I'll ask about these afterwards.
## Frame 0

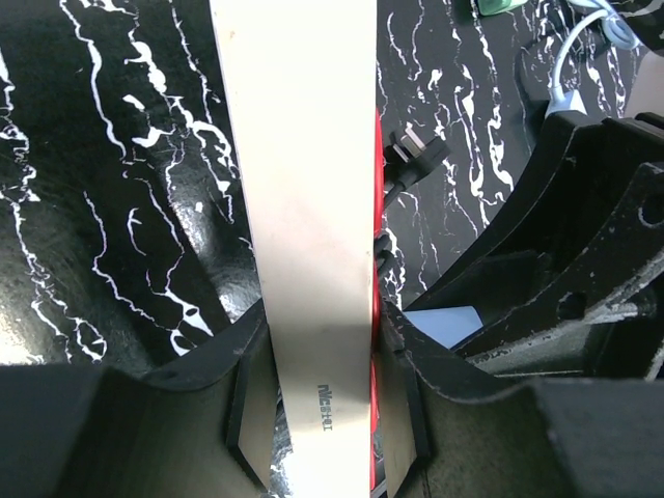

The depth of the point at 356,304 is 105 millimeters.
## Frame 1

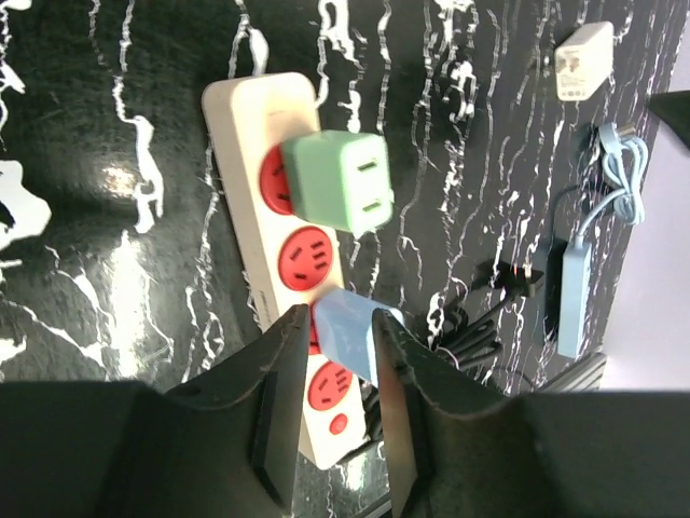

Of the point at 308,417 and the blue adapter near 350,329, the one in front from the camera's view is the blue adapter near 350,329.
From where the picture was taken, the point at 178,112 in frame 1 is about 195 millimeters away.
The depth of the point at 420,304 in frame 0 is 172 millimeters.
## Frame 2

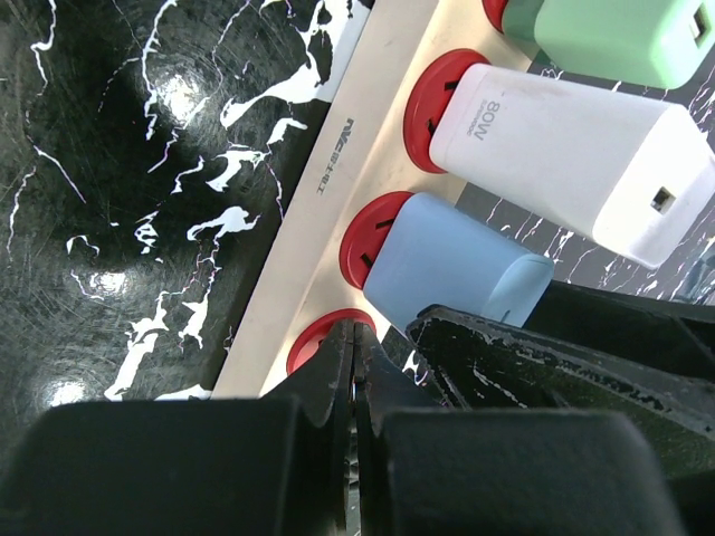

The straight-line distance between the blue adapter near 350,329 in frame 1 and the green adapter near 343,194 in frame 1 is 77 millimeters.
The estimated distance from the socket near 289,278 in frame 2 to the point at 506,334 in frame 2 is 73 millimeters.
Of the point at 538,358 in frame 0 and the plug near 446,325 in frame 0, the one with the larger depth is the plug near 446,325 in frame 0.
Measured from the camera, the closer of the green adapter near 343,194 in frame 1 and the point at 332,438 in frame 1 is the green adapter near 343,194 in frame 1.
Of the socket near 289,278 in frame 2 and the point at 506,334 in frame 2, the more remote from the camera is the socket near 289,278 in frame 2.
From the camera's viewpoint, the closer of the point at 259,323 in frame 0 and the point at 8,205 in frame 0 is the point at 259,323 in frame 0.
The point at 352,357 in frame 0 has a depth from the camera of 117 millimeters.
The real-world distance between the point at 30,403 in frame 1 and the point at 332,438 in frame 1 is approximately 272 millimeters.
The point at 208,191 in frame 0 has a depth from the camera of 253 millimeters.
